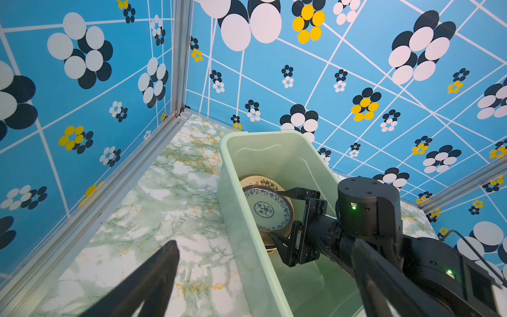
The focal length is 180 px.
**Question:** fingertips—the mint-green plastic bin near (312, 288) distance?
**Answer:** Something like 44.6 centimeters.

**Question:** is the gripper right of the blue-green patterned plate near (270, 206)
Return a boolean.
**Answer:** False

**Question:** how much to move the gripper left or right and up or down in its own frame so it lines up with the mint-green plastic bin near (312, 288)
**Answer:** To line the gripper up with the mint-green plastic bin near (312, 288) in its own frame, it should move 12.2 centimeters to the right and 39.0 centimeters down.

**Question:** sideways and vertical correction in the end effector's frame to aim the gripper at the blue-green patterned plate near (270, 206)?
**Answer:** It's 2.3 centimeters to the right and 25.9 centimeters down.

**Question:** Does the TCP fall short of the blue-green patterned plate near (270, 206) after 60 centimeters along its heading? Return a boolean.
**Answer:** False

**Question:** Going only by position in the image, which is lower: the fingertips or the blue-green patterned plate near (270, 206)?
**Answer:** In the image, the fingertips appear lower than the blue-green patterned plate near (270, 206).

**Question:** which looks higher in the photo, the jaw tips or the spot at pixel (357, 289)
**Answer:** In the photo, the jaw tips appear higher than the spot at pixel (357, 289).

